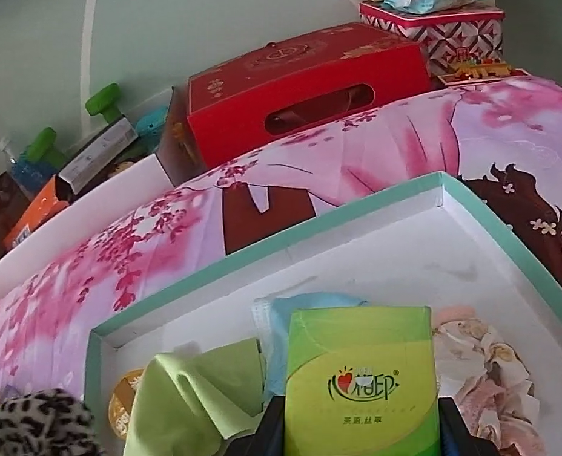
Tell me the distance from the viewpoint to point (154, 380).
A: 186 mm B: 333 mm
A: 186 mm
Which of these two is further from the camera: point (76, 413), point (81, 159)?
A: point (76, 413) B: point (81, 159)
B: point (81, 159)
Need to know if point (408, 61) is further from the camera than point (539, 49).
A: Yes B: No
B: No
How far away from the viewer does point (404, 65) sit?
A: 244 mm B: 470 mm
B: 470 mm
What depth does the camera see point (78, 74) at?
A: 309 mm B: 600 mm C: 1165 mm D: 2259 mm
B: 600 mm
